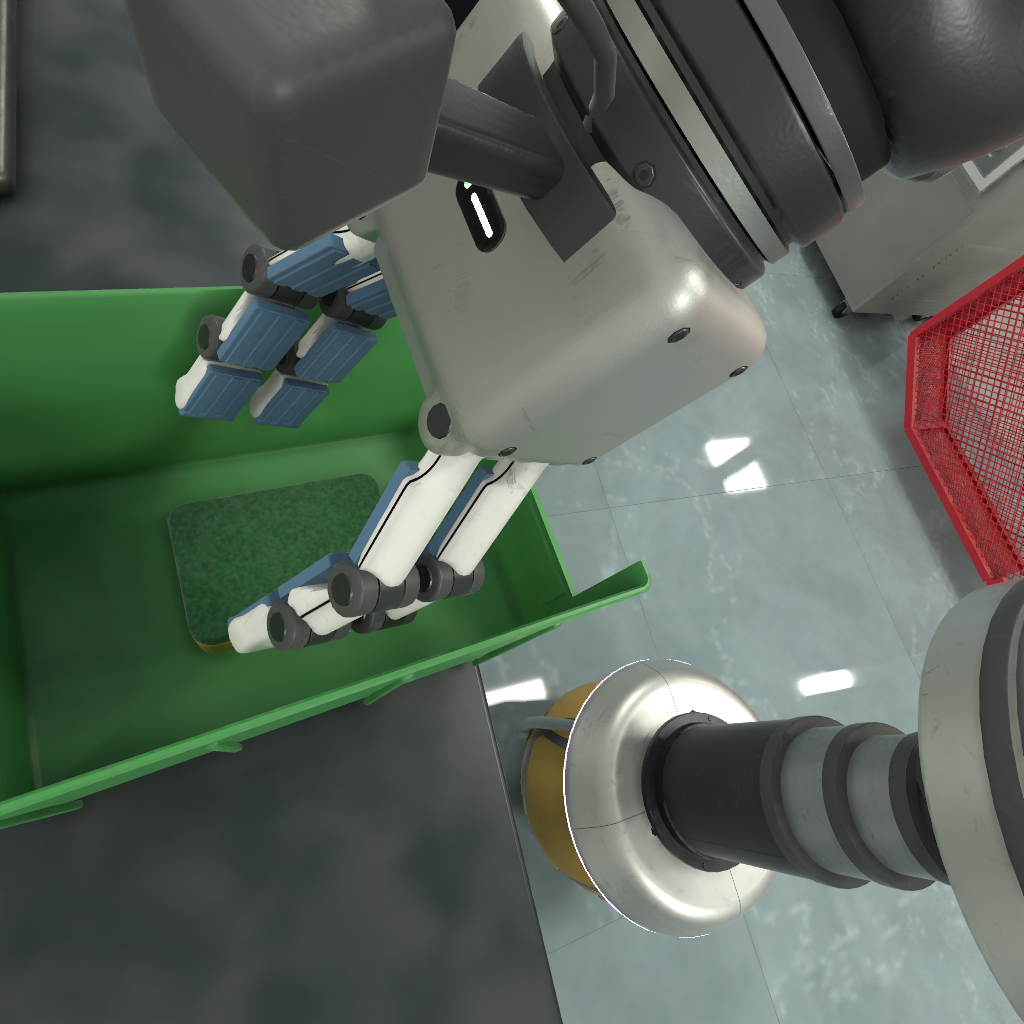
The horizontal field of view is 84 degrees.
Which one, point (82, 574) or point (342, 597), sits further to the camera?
point (82, 574)

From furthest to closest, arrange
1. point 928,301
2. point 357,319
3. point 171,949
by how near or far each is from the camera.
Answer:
point 928,301
point 171,949
point 357,319

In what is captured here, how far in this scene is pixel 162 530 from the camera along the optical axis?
0.277 meters

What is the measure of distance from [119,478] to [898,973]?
170.5 centimetres

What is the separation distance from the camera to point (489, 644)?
7.39 inches

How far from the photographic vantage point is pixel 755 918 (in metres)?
1.148

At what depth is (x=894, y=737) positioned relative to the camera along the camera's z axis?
52.9 centimetres

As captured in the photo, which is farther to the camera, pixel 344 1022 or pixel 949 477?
pixel 949 477

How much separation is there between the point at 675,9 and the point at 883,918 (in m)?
1.708

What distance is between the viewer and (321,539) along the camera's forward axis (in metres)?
0.270

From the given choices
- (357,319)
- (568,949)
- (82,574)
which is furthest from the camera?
(568,949)

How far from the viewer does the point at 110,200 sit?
13.31 inches

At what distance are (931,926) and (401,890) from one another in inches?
63.74

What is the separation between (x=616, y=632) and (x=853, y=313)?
5.591ft

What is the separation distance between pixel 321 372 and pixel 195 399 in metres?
0.044

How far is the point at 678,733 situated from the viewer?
2.557 ft

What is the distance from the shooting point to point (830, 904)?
3.990 feet

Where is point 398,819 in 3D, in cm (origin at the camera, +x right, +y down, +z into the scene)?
(-5.4, 14.6, 27.0)

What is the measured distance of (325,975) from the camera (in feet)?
0.783

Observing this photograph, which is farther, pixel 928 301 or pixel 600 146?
pixel 928 301

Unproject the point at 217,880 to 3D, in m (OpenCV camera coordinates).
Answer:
(-0.123, 0.154, 0.238)

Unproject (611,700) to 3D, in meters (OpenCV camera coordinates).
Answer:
(0.142, 0.270, 0.813)

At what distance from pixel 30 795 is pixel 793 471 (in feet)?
6.029
